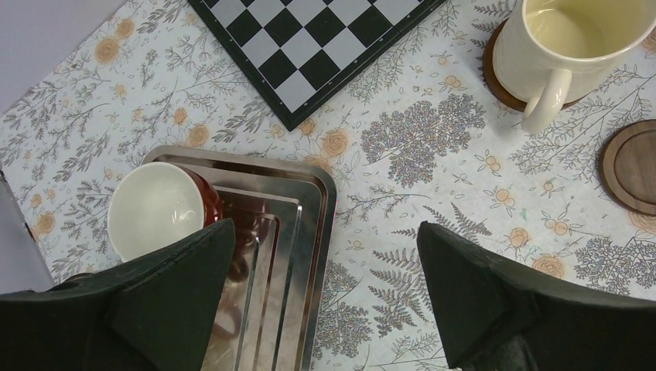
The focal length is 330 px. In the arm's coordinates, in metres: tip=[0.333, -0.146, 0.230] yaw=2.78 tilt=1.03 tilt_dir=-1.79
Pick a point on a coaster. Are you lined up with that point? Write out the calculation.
Coaster: pixel (627, 166)
Going straight down, the gripper lands at: (371, 234)
Gap right in the image ~ 0.240 m
Gap up in the image ~ 0.063 m
Image right, in the arm's axes = (cos(yaw), sin(yaw)) = (cos(2.78), sin(2.78)) = (-0.935, 0.354)
Image up, in the arm's axes = (-sin(yaw), cos(yaw)) = (-0.354, -0.935)
Move = gap right * image right + gap up * image up = 0.240 * (-0.935, 0.354) + 0.063 * (-0.354, -0.935) = (-0.247, 0.026) m
Goal = tip + move = (0.333, -0.146) + (-0.247, 0.026) = (0.086, -0.120) m
Length of the move = sqrt((-0.247)**2 + 0.026**2) = 0.248 m
Lined up (within 0.02 m)? 0.248 >= 0.02, so no
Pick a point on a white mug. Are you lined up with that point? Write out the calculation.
White mug: pixel (565, 40)
Going straight down, the gripper lands at: (371, 234)
Gap right in the image ~ 0.193 m
Gap up in the image ~ 0.186 m
Image right, in the arm's axes = (cos(yaw), sin(yaw)) = (cos(2.78), sin(2.78)) = (-0.935, 0.354)
Image up, in the arm's axes = (-sin(yaw), cos(yaw)) = (-0.354, -0.935)
Move = gap right * image right + gap up * image up = 0.193 * (-0.935, 0.354) + 0.186 * (-0.354, -0.935) = (-0.246, -0.106) m
Goal = tip + move = (0.333, -0.146) + (-0.246, -0.106) = (0.087, -0.252) m
Length of the move = sqrt((-0.246)**2 + (-0.106)**2) = 0.268 m
Lined up (within 0.02 m)? 0.268 >= 0.02, so no
